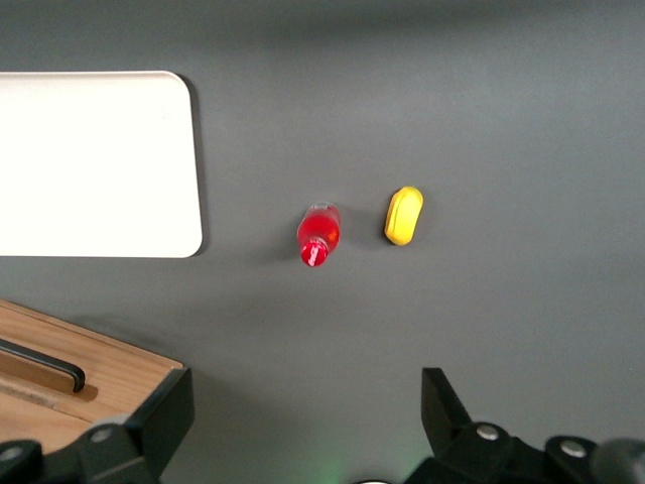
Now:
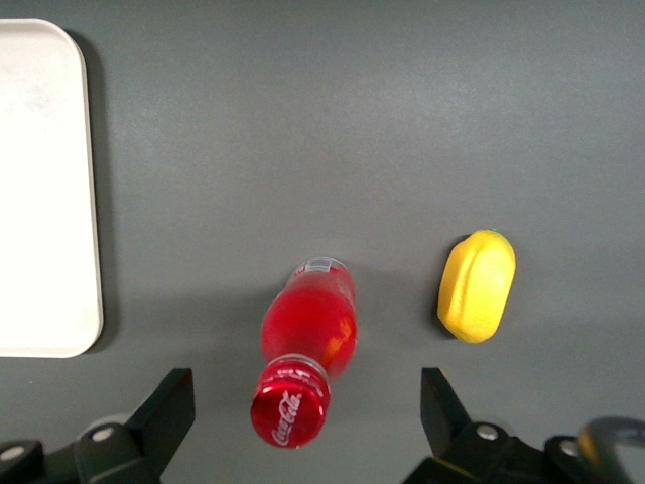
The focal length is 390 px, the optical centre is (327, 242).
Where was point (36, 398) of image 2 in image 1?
[165, 281]
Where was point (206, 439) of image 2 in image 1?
[259, 301]
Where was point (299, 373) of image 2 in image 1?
[317, 242]
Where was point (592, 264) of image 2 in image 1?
[468, 204]
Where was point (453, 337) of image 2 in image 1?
[391, 244]
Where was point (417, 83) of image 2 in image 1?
[374, 104]
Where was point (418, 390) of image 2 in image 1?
[375, 273]
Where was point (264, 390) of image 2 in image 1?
[304, 248]
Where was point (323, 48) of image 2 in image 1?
[322, 85]
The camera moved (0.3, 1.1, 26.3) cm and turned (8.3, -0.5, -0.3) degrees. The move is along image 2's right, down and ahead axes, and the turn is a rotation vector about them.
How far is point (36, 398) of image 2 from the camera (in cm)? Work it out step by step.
Match in image 1: (165, 281)
Lens distortion: small
Corrected for the turn = (165, 281) rotated by (-8.3, 0.5, 0.3) degrees = (165, 338)
Parallax in x = 165 − 36 = 129 px
Pixels from centre = 165 − 327 = -162 px
Depth = (focal length × move right − pixels from centre × move ahead) ÷ parallax = (390 × 0.3 − (-162) × 26.3) ÷ 129 = (117 − (-4260.6)) ÷ 129 = 4377.6 ÷ 129 = 33.9 cm
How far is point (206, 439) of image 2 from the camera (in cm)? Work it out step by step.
Match in image 1: (259, 301)
Lens distortion: small
Corrected for the turn = (259, 301) rotated by (-8.3, 0.5, 0.3) degrees = (260, 360)
Parallax in y = 360 − 439 = -79 px
Pixels from centre = 360 − 242 = 118 px
Depth = (focal length × move down − pixels from centre × move ahead) ÷ parallax = (390 × 1.1 − 118 × 26.3) ÷ (-79) = (429 − 3103.4) ÷ (-79) = -2674.4 ÷ (-79) = 33.9 cm
